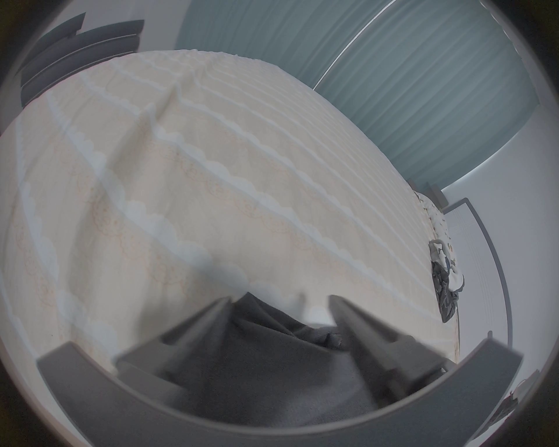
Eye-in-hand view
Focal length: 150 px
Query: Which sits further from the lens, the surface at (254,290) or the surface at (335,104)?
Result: the surface at (335,104)
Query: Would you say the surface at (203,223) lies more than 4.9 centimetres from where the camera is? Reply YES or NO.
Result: YES
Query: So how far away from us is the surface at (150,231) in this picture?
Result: 8.1 centimetres
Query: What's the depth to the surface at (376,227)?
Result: 25.3 centimetres
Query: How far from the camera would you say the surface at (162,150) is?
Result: 10.6 centimetres
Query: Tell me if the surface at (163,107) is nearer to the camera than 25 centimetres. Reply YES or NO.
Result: YES
